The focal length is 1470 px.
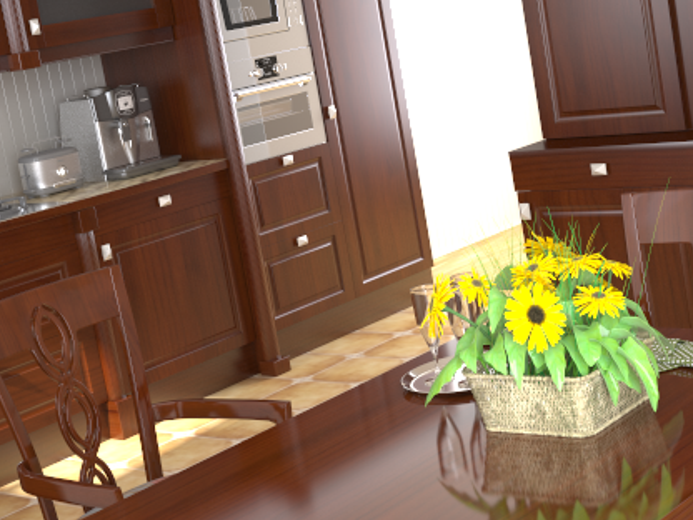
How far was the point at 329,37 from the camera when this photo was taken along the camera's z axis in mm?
5762

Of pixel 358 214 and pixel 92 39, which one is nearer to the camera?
pixel 92 39

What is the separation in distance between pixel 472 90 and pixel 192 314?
2612 mm

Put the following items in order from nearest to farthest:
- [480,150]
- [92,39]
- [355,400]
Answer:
[355,400] < [92,39] < [480,150]

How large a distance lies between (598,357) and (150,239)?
345 centimetres

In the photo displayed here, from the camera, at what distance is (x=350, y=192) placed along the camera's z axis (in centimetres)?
586

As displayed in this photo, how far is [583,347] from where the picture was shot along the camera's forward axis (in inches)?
72.4

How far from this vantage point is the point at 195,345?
5285 millimetres

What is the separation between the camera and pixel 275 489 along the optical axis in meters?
1.90

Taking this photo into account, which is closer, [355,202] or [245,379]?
[245,379]

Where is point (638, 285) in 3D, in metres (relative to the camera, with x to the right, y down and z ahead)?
(0.50, 0.04, 2.48)

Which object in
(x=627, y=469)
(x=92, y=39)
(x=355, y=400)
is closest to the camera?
(x=627, y=469)

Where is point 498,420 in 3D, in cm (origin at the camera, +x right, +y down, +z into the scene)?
(20, 21, 195)

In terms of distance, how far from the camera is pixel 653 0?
4.08 meters

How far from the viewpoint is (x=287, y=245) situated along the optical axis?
560cm

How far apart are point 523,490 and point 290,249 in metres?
3.92

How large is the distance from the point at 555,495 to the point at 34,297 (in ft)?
3.92

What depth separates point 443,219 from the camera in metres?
7.19

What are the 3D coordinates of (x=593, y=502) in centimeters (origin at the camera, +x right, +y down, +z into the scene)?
(28, 27, 165)

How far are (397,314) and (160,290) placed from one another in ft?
4.10

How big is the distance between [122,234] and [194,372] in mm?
591

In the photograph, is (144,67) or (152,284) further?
(144,67)

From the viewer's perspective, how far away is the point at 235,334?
542 centimetres
